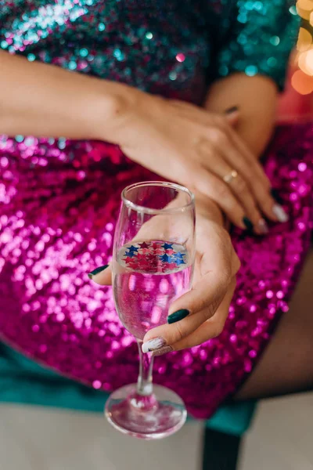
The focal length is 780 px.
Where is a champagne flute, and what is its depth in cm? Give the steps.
Position in the image: (149, 294)
Endpoints: (142, 438), (156, 182)
Apparent size = √((156 − 142)² + (438 − 182)²) = 256 px
Actual size ≈ 19.5 cm
Distance from the camera = focal length × actual size / apparent size = 780 × 19.5 / 256 = 59.4 cm
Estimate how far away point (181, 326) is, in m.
0.568
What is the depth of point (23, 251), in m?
0.749
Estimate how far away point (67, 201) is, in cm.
77.1
